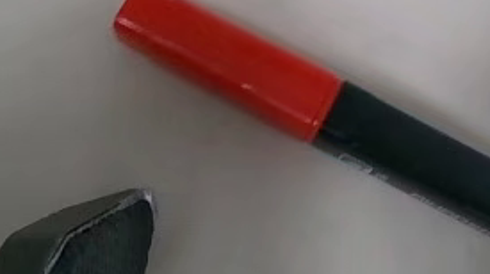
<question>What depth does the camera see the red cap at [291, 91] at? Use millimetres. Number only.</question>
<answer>110</answer>
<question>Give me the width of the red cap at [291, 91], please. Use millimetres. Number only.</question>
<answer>10</answer>
